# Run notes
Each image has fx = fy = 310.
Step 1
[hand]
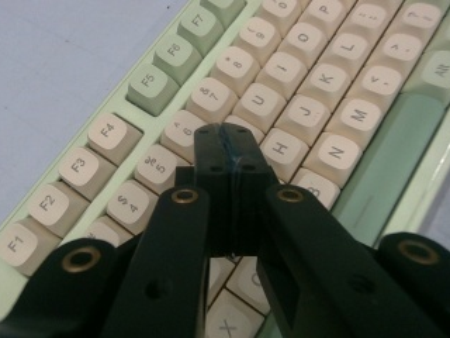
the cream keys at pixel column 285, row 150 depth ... 12.3cm
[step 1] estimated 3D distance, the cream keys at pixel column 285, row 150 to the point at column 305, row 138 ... 1.0cm
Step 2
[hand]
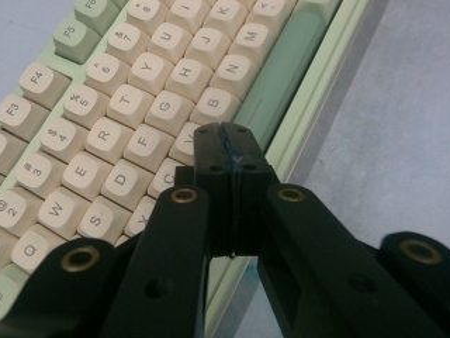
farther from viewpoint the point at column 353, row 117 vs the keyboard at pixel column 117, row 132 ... the point at column 353, row 117
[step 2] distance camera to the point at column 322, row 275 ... 5.5cm
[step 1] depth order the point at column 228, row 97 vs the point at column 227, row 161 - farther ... the point at column 228, row 97
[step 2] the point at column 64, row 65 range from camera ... 15.1cm
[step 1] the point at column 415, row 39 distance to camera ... 13.5cm
